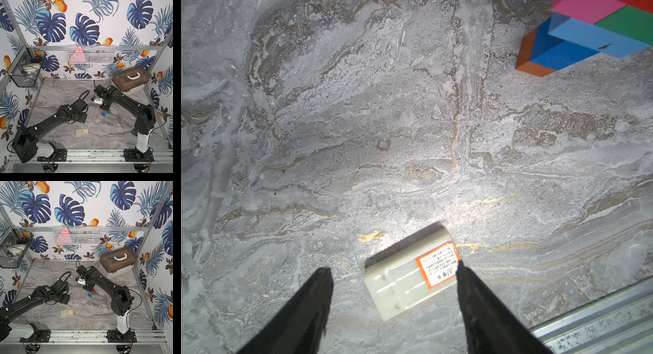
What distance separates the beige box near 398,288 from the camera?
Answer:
roughly 7.9 inches
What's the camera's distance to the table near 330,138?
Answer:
roughly 7.4 inches
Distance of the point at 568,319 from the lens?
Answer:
roughly 10.5 inches
